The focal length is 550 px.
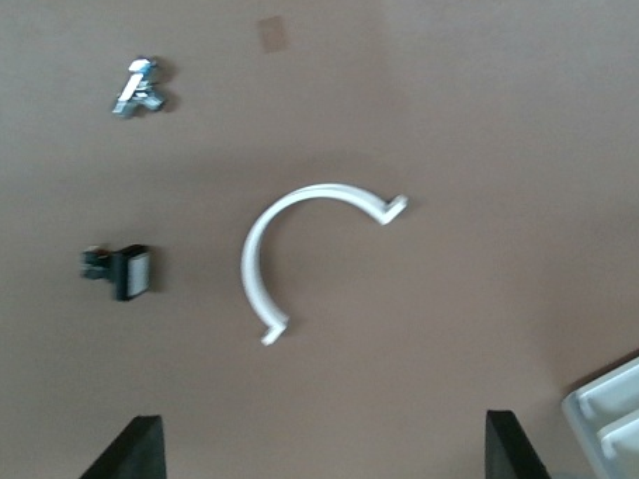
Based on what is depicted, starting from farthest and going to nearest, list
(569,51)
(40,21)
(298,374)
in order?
(298,374) → (40,21) → (569,51)

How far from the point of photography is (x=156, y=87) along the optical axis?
0.51 m

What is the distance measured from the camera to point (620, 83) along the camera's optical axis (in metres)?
0.46

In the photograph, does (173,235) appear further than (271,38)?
Yes

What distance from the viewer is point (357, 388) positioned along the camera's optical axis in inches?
22.92

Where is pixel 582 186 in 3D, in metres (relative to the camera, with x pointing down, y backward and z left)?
(-0.050, -0.494, -0.248)

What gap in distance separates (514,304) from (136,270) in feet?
1.23

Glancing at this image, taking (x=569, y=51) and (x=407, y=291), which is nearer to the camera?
(x=569, y=51)

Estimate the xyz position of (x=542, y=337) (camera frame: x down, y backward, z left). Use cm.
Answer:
(10.1, -54.3, -22.8)

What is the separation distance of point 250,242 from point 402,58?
224mm

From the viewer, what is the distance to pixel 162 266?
0.56 metres

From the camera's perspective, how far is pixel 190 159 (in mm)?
529

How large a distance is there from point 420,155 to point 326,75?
11.4cm

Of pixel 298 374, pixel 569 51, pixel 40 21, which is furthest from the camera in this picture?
pixel 298 374

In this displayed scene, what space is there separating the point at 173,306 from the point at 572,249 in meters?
0.41

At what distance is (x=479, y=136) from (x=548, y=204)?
9.4 cm

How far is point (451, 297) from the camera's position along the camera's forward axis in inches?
21.30

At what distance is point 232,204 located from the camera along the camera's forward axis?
0.54m

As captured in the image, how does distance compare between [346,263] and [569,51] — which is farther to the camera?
[346,263]

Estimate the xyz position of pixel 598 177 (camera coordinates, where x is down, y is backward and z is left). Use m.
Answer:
(-0.058, -0.490, -0.263)

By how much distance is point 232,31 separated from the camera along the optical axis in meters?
0.49

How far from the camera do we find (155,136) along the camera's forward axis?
1.728 feet

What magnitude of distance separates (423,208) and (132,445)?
1.363ft
